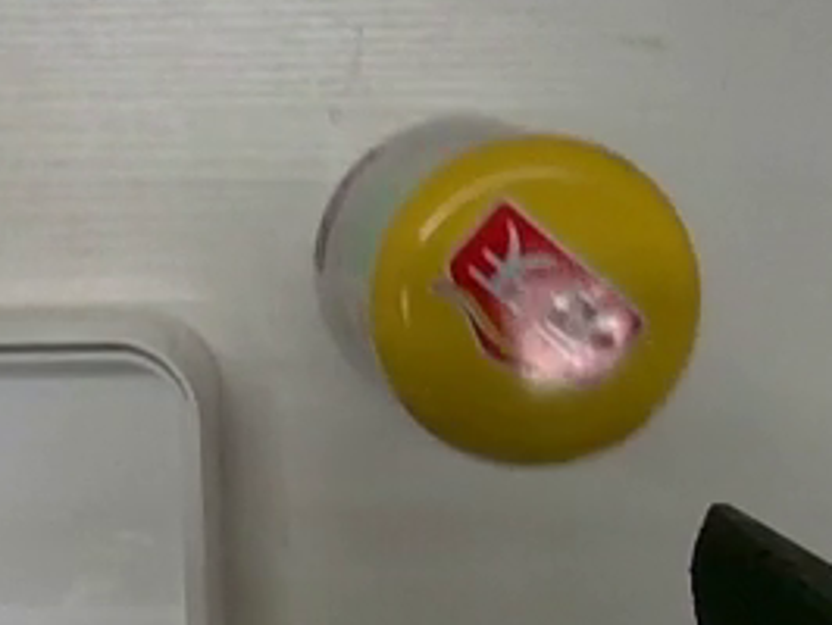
**Question:** the yellow cap broader than 0.022 metres
Return JSON.
**Answer:** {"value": true}

**Question:** Guess how far the yellow cap is from the lens. Give it in m. Return JSON.
**Answer:** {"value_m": 0.120}

